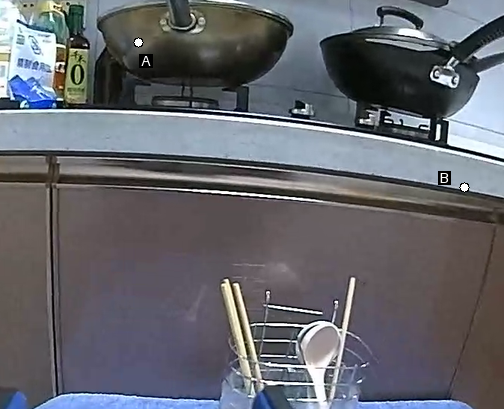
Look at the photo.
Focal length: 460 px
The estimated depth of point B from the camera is 53 cm.
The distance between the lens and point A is 66 cm.
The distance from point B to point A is 50 cm.
